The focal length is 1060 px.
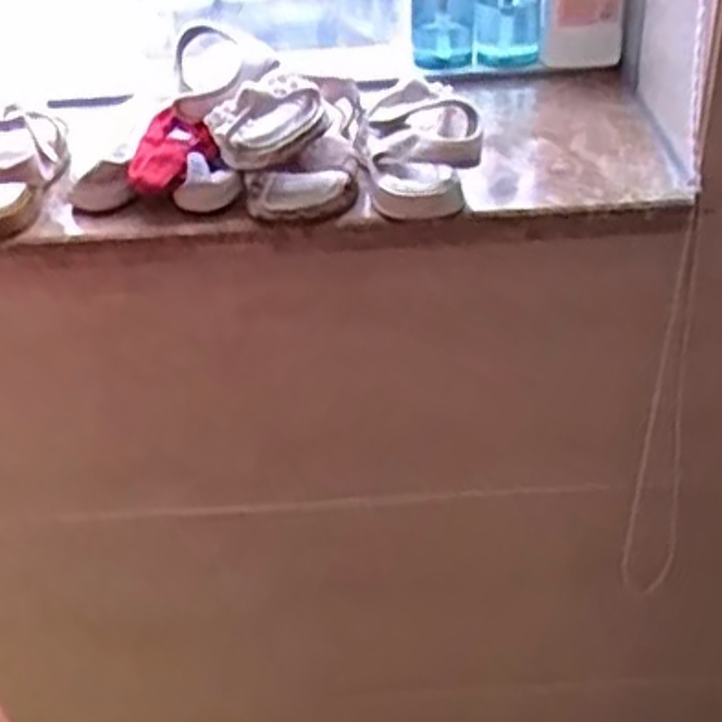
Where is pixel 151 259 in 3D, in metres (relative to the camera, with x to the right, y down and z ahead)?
(-0.151, -0.073, 0.754)

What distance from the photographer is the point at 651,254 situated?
2.632 feet

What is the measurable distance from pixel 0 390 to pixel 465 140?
436 mm

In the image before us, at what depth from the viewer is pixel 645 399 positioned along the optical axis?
91.7cm

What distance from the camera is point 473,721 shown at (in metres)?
1.222

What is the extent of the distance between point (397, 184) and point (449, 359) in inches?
8.10

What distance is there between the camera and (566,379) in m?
0.928

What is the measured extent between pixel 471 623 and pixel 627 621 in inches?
6.34

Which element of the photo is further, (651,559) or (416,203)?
(651,559)

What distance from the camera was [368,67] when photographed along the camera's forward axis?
0.959 m

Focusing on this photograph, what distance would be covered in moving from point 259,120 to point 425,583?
1.786 ft

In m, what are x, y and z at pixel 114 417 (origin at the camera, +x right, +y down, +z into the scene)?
(-0.205, 0.047, 0.876)

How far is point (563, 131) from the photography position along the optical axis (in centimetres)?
84.6

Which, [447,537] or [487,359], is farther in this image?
[447,537]

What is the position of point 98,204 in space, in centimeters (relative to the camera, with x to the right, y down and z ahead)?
(-19.4, -11.5, 77.0)

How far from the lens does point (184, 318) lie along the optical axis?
801mm

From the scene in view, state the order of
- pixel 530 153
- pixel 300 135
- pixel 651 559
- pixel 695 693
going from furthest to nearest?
pixel 695 693
pixel 651 559
pixel 530 153
pixel 300 135

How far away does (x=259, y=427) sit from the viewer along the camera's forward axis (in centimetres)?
90.0

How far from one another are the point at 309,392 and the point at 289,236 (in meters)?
0.196

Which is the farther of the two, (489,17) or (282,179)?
(489,17)

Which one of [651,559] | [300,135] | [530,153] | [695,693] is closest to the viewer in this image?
[300,135]

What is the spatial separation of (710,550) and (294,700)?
466 millimetres

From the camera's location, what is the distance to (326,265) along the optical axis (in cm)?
79.1
